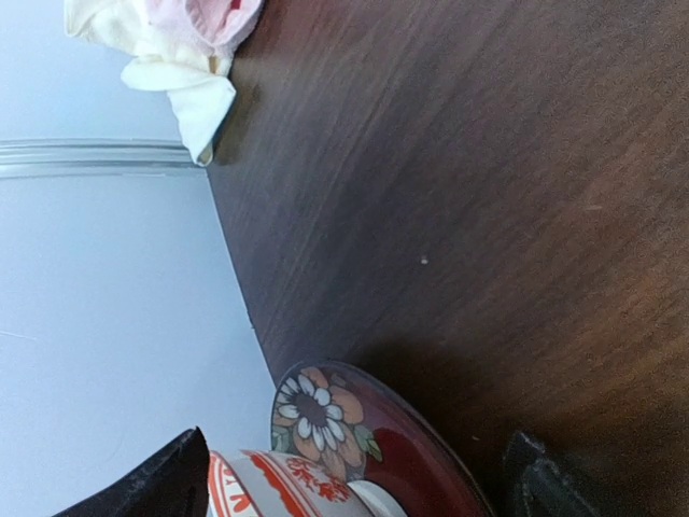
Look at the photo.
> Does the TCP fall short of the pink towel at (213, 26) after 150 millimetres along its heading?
Yes
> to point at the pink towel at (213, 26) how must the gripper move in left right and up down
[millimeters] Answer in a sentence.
Aiming the tool tip at the pink towel at (213, 26) without moving forward requires 104 millimetres to the left and 160 millimetres up.
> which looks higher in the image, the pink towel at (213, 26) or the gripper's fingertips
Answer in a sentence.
In the image, the pink towel at (213, 26) appears higher than the gripper's fingertips.
